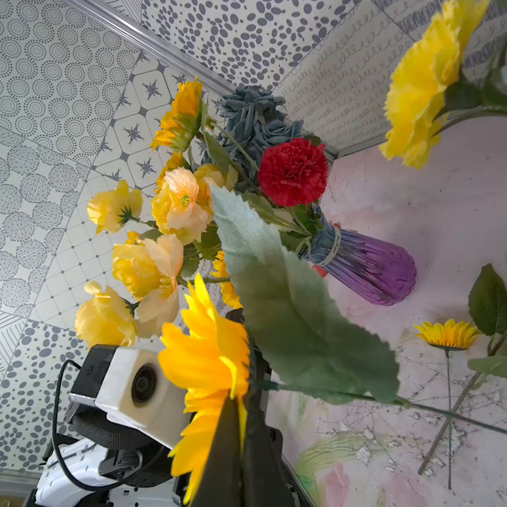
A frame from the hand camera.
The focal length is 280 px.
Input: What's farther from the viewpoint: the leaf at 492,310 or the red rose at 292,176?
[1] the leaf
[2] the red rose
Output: 1
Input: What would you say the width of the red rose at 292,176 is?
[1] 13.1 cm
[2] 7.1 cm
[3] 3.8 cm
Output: 2
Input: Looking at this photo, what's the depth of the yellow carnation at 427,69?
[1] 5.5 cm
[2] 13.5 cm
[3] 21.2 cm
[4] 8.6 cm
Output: 2
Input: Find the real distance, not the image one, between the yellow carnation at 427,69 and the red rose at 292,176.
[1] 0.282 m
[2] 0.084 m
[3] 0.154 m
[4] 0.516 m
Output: 3
